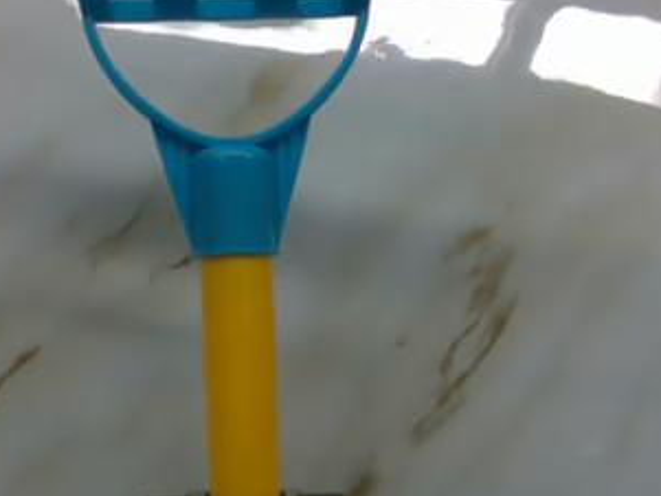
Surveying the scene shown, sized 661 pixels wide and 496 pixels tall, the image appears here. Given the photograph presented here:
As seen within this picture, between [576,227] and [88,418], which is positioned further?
[576,227]

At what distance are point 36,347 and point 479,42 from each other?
180mm

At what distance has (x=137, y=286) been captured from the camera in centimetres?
30.9

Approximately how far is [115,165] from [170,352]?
64mm

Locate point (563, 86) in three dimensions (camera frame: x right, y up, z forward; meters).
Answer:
(0.079, 0.055, 0.346)

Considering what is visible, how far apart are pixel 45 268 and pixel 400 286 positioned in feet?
0.37

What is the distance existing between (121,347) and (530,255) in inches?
5.32

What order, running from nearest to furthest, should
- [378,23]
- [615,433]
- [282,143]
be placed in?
1. [282,143]
2. [615,433]
3. [378,23]

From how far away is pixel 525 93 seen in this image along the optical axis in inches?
13.53

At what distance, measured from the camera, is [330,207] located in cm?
32.4

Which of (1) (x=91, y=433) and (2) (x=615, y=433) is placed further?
(2) (x=615, y=433)

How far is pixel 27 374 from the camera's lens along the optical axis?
11.73 inches

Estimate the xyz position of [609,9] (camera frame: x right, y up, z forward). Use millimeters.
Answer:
(97, 84, 356)

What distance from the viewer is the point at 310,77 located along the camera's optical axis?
0.33 meters

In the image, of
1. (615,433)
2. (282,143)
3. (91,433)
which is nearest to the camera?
(282,143)

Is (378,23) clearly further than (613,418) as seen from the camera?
Yes

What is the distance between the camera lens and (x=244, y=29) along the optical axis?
1.102ft

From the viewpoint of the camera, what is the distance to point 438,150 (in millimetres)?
334

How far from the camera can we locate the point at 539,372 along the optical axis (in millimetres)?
320

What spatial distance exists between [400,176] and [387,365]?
0.207ft

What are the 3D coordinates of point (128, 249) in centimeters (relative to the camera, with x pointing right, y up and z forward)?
(-6.4, 0.0, 31.2)

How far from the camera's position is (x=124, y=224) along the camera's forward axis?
314 millimetres

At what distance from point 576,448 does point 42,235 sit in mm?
180
